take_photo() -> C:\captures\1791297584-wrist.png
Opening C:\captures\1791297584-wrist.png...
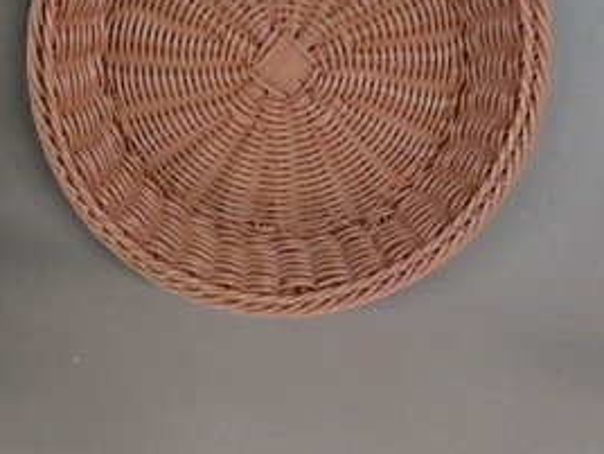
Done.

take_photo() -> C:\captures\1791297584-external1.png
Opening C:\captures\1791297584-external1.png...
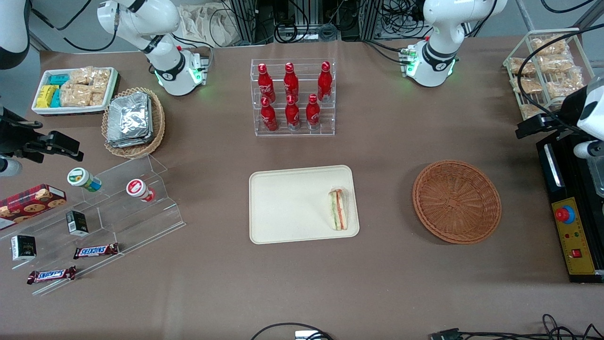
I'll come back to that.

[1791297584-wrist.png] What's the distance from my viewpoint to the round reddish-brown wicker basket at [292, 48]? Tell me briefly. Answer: It's roughly 53.6cm from the lens.
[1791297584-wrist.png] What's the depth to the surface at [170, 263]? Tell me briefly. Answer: It's 53.3cm away.
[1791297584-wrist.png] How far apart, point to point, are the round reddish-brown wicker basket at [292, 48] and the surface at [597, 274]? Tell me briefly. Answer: Best guess: 25.6cm.
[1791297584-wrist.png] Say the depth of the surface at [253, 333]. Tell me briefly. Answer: 60.1cm.
